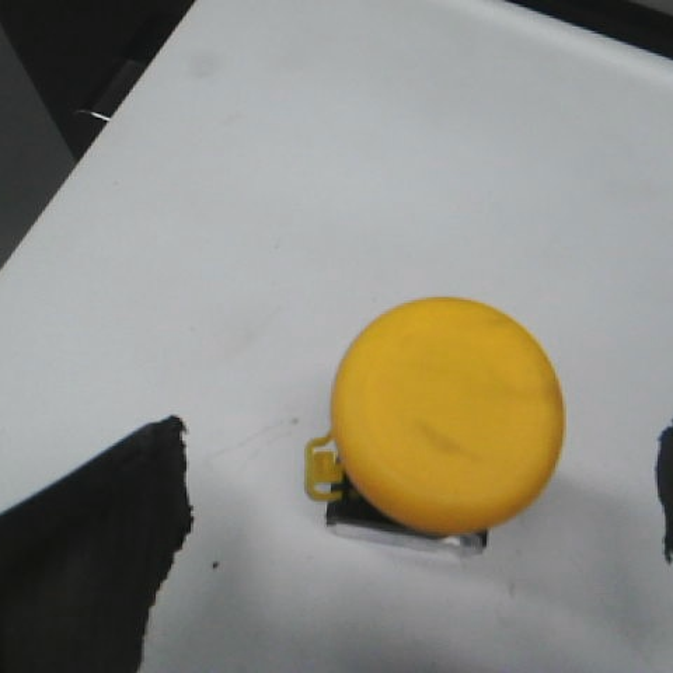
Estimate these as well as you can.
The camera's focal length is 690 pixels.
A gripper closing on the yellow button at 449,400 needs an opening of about 3.7 centimeters.
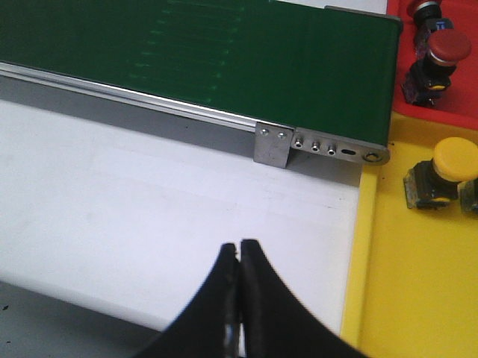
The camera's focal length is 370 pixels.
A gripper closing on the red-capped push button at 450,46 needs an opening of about 3.7 centimeters.
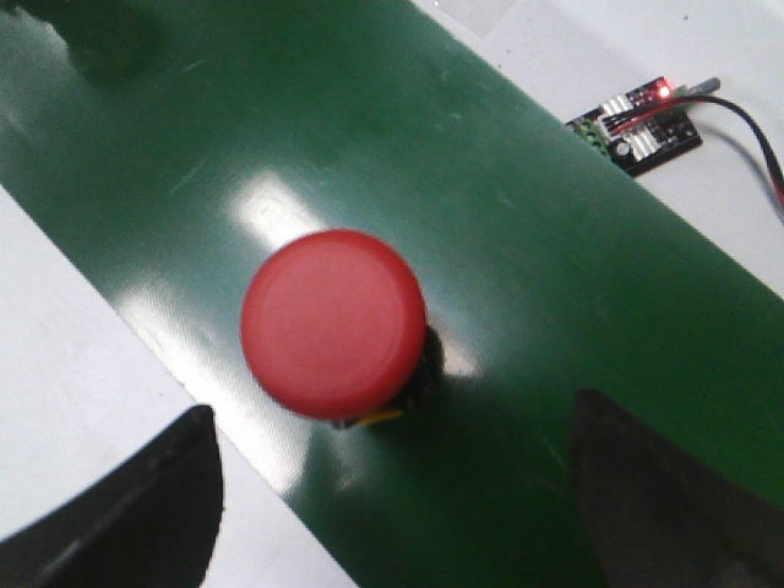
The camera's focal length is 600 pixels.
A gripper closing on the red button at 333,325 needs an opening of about 3.6 centimeters.
